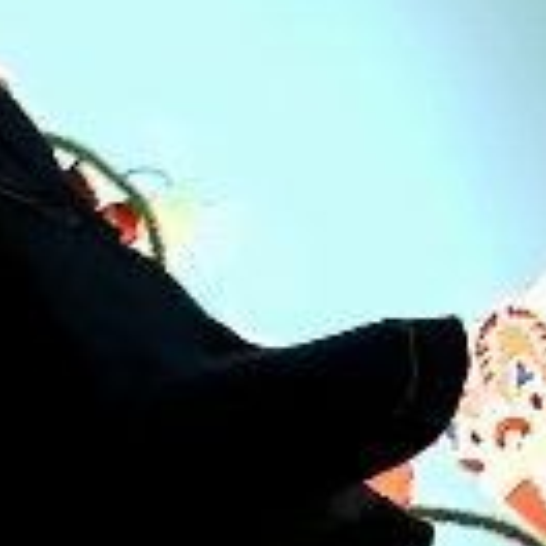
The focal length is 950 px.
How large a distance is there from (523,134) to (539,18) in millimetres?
58

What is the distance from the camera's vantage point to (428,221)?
20.02 inches

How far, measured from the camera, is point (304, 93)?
502mm

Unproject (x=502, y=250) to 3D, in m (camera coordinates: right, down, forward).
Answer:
(0.118, -0.011, 0.513)

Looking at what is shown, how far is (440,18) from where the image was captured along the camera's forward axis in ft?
1.67

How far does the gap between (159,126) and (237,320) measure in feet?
0.35

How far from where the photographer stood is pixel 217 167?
49.6 centimetres

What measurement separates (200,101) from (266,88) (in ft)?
0.11

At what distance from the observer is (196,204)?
0.49m

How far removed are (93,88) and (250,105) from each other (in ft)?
0.27

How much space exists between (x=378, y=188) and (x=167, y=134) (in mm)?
112

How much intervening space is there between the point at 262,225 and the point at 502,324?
5.34 inches

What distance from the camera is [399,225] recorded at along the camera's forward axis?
507 millimetres

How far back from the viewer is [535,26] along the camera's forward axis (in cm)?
51.6

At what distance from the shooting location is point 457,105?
1.675 feet

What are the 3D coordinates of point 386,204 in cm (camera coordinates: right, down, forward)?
(5.8, -3.5, 50.6)

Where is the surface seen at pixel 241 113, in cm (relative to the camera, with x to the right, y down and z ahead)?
(-1.6, -8.2, 49.8)

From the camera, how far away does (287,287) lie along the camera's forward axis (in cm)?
49.8
